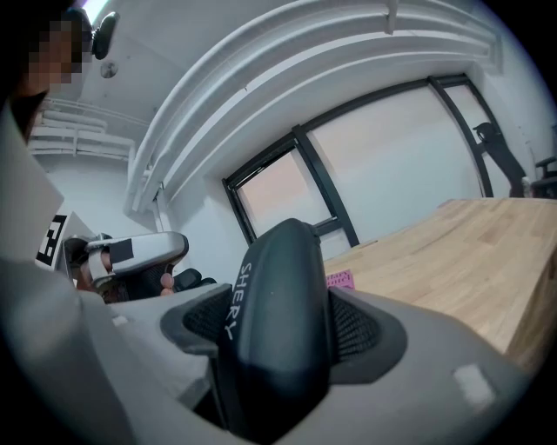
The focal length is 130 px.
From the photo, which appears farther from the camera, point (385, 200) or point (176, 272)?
point (176, 272)

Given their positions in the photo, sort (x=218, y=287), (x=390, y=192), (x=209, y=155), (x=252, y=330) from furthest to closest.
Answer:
1. (x=209, y=155)
2. (x=390, y=192)
3. (x=218, y=287)
4. (x=252, y=330)

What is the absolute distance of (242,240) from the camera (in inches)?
50.77

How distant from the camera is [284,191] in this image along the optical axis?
1249 millimetres

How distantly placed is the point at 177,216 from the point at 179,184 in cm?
39.5

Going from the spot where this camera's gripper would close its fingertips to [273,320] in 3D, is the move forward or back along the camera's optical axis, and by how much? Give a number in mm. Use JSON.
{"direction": "back", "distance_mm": 36}

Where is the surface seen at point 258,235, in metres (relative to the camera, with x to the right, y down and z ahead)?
(-0.222, 0.174, 1.403)

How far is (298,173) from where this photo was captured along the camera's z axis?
1182 millimetres

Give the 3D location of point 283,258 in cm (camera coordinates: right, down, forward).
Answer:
(0.3, 3.0, 9.8)

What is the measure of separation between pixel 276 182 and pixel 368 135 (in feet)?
3.17

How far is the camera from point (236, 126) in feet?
3.27

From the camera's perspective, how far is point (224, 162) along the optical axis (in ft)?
3.69

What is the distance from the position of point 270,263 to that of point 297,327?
0.05 metres

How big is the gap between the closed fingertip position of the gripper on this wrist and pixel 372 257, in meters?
0.64

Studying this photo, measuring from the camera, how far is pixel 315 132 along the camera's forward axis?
1076 mm

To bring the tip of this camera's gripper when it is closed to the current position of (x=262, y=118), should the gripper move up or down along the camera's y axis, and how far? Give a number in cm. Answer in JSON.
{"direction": "up", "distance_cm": 86.5}

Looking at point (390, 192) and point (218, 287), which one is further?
point (390, 192)

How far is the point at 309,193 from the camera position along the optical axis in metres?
1.17

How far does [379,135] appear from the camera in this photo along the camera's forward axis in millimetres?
874

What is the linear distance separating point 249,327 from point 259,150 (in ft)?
4.53

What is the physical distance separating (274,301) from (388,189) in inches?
50.33

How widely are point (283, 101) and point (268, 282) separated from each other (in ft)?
4.02

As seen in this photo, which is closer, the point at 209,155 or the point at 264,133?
the point at 264,133

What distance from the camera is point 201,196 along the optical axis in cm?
118.7

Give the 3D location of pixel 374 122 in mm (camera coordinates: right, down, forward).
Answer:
(863, -889, 870)

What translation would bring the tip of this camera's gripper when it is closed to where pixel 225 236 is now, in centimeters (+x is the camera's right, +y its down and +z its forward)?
(-47.7, 10.0, 102.6)

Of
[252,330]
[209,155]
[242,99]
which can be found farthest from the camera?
[209,155]
